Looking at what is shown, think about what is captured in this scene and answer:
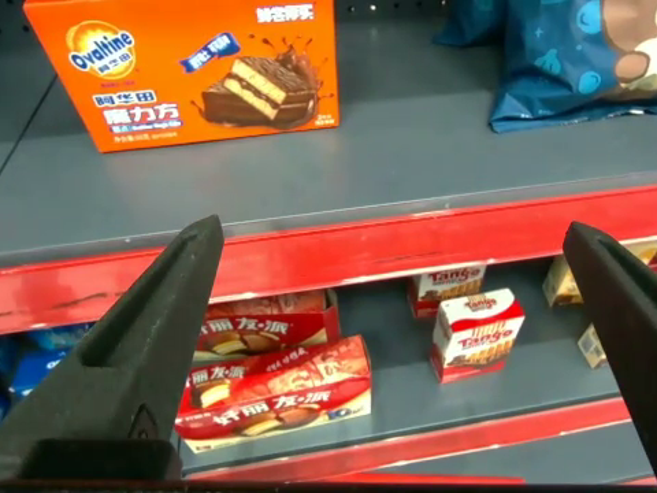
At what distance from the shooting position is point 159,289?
0.096 metres

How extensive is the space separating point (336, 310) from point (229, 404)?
0.611 feet

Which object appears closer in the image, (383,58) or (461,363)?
(383,58)

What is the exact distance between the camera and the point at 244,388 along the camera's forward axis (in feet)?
1.794

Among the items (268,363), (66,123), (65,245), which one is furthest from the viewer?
(268,363)

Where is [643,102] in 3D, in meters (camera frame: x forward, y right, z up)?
(0.328, 0.246, 0.113)

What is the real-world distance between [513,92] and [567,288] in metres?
0.457

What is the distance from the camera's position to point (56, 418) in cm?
6.8

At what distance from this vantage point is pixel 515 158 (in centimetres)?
31.2

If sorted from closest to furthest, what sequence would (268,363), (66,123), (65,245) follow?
1. (65,245)
2. (66,123)
3. (268,363)

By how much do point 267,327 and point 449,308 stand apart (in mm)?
252

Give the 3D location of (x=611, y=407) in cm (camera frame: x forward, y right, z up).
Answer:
(61.0, 40.6, -23.2)

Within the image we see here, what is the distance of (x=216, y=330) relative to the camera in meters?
0.644

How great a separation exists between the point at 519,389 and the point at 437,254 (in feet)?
1.453

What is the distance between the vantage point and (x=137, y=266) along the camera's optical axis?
0.924ft

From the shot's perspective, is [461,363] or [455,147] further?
[461,363]

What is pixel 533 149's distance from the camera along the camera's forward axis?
0.317 meters

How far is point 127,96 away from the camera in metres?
0.319

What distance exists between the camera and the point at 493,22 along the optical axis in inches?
16.61

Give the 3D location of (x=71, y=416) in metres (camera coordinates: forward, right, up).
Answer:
(0.068, -0.037, -0.025)

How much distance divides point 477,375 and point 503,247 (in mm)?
413

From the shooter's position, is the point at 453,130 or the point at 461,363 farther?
the point at 461,363

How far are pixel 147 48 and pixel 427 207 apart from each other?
209 mm
